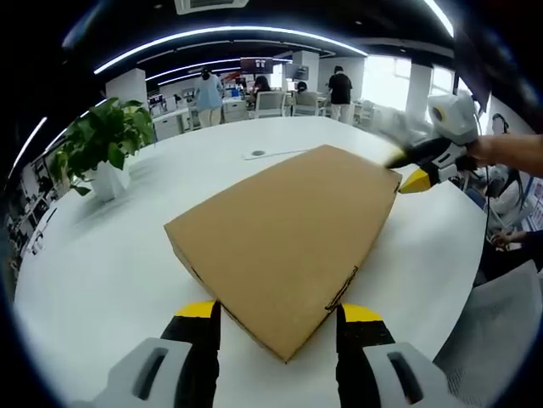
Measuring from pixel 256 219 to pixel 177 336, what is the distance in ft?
0.33

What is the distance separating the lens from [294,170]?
20.0 cm

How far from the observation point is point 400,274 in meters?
0.21

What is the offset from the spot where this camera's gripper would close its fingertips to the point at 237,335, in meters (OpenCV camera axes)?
(-0.042, 0.069, 0.034)

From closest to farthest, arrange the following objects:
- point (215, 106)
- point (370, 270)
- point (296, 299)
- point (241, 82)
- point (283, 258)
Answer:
point (296, 299) < point (283, 258) < point (370, 270) < point (215, 106) < point (241, 82)

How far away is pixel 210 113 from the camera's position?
2.13m

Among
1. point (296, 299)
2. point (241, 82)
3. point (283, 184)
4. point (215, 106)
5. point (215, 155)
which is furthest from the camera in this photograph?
point (241, 82)

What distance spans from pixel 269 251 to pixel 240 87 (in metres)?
5.67

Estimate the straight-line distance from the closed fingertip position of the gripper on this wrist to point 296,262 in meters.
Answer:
0.03

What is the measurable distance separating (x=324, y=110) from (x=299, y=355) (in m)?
3.60

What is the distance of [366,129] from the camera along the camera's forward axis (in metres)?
3.54

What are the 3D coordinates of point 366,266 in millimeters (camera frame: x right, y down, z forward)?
(119, 62, 221)

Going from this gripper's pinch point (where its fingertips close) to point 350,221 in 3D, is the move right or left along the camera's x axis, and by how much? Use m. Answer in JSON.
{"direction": "right", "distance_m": 0.062}

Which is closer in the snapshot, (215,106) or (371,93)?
(215,106)

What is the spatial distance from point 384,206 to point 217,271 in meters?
0.16

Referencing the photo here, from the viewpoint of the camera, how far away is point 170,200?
0.34m

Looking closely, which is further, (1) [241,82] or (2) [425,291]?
(1) [241,82]

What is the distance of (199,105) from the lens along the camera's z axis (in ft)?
6.51

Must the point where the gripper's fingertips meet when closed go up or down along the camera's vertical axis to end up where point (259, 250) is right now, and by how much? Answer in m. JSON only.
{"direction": "up", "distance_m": 0.031}

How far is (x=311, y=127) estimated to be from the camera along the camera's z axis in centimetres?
78.4

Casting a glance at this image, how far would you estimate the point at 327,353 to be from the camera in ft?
0.47

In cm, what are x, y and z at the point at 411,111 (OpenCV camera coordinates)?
(305.7, -255.4, 273.0)

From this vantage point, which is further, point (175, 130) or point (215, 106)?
point (175, 130)

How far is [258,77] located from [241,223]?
114.22 inches

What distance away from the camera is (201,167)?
17.69 inches

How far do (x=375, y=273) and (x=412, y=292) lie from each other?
0.07 metres

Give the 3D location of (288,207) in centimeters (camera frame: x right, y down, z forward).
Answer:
(0.8, -1.2, 15.2)
